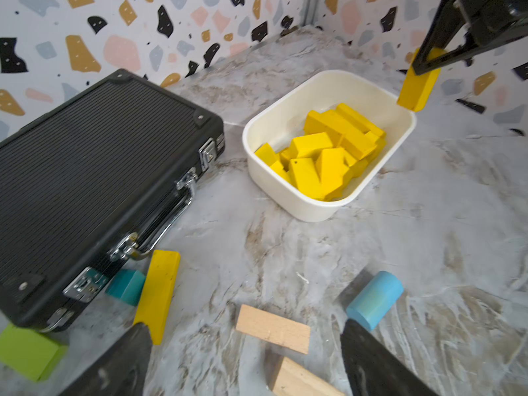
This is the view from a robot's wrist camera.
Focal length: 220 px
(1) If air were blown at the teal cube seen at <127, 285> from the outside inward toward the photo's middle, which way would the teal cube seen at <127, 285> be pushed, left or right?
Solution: right
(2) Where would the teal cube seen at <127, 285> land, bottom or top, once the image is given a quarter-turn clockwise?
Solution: top
